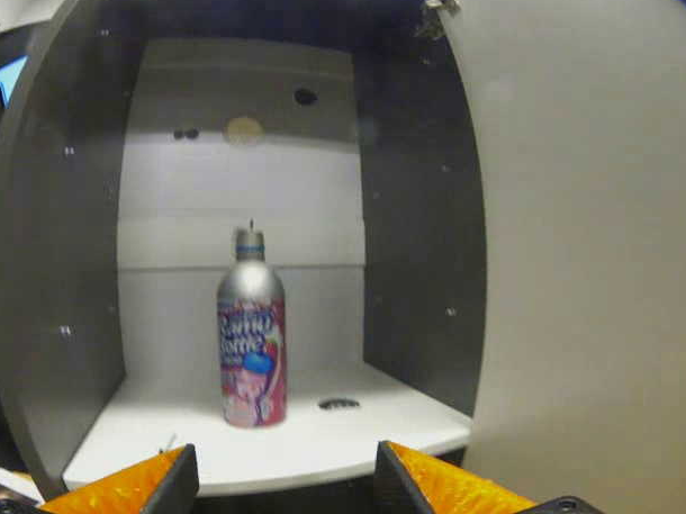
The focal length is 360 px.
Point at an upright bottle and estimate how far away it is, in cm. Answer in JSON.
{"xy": [252, 331], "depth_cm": 28.9}
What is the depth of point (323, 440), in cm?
27.7
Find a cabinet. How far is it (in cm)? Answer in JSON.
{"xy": [54, 255], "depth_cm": 22.9}
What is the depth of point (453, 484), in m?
0.100
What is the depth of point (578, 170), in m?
0.175
